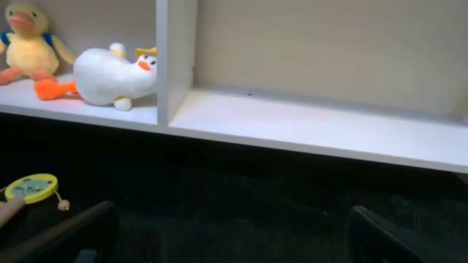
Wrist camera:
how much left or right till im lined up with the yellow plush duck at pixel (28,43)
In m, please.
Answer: Left 0.320 metres
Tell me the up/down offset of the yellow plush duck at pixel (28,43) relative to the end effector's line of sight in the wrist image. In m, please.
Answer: Up 0.025 metres
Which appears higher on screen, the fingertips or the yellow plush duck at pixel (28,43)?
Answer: The yellow plush duck at pixel (28,43)
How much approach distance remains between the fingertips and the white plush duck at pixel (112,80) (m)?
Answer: 0.229 metres
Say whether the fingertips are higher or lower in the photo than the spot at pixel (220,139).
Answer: Lower
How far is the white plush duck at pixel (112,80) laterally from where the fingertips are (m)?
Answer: Left 0.158 metres
